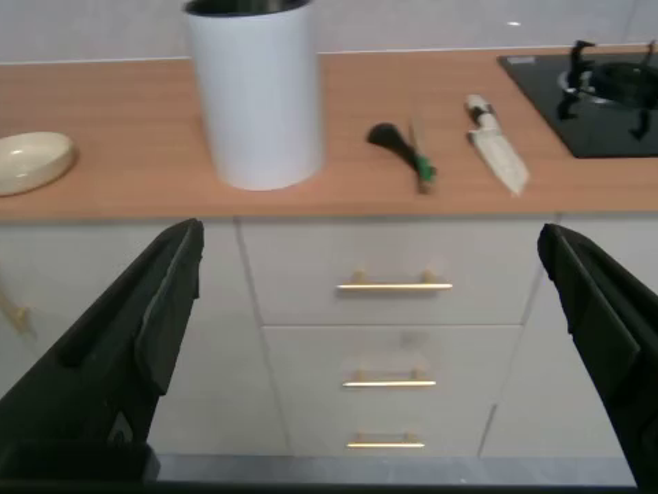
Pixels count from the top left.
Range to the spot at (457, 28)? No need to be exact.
approximately 90 cm

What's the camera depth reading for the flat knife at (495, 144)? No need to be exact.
approximately 57 cm

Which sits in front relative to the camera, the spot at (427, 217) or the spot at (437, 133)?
the spot at (427, 217)

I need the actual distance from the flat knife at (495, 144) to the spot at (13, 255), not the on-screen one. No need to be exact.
approximately 64 cm

